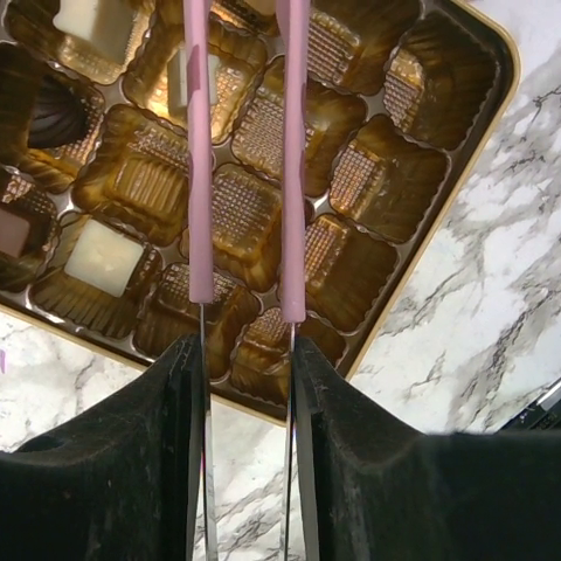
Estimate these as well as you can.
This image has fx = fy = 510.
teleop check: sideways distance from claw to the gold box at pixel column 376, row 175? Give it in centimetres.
right: 5.9 centimetres
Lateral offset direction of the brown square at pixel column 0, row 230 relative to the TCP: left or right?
left
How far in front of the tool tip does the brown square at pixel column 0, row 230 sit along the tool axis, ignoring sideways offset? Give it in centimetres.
6.2 centimetres
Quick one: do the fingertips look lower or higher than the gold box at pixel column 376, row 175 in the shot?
lower
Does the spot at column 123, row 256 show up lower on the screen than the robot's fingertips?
no
